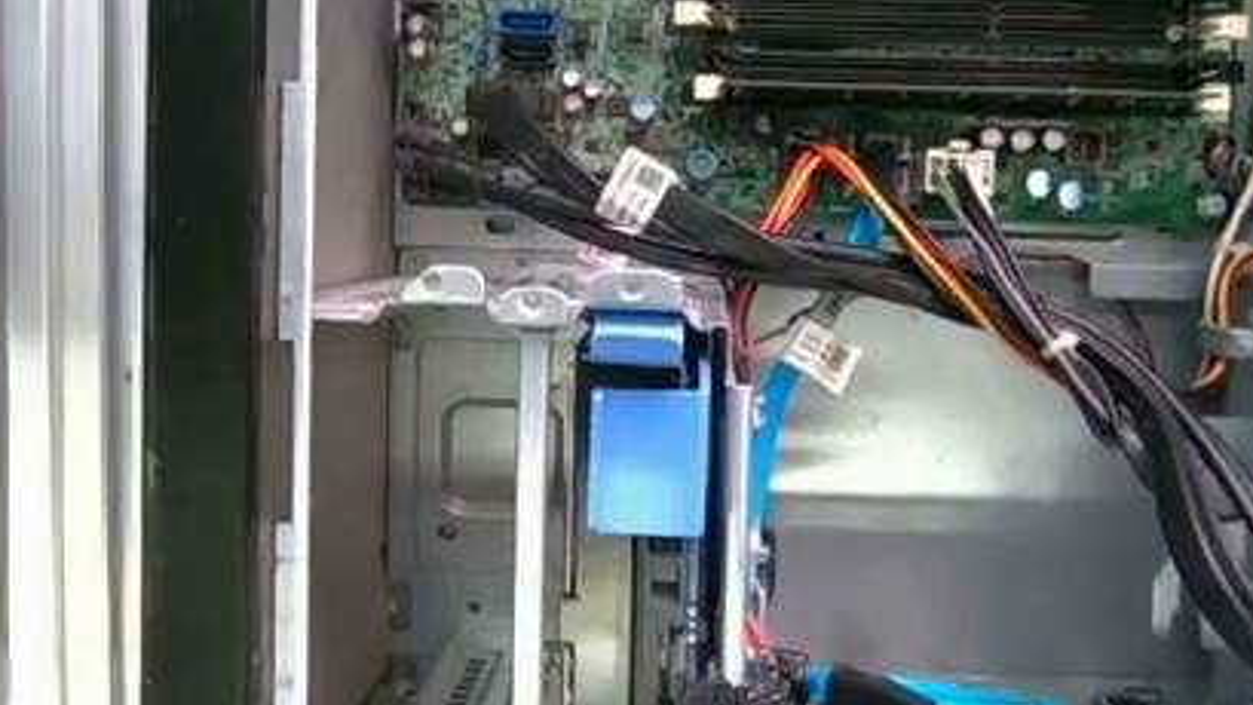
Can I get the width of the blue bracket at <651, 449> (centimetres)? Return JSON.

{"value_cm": 2.2}

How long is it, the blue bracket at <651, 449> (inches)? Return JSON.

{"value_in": 1.6}

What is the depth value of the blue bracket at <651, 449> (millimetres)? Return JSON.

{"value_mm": 218}

